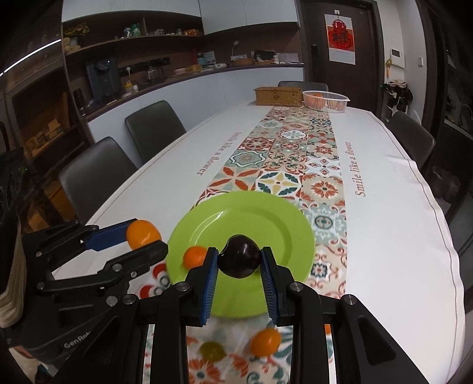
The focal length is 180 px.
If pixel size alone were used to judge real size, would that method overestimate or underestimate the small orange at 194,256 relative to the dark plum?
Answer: underestimate
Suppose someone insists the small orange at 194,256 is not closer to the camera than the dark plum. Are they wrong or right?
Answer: right
